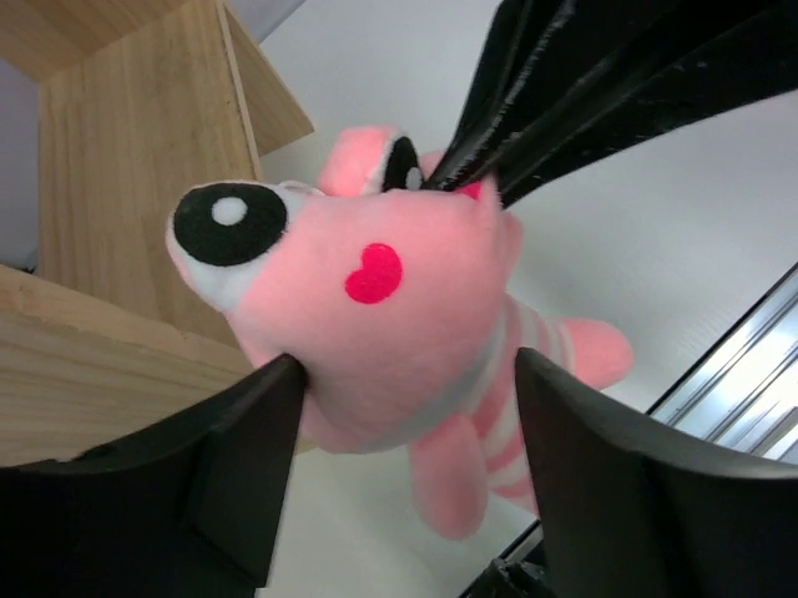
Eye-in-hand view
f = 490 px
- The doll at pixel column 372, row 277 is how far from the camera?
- Maybe 5.0 inches.
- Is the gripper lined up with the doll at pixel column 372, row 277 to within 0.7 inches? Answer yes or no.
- No
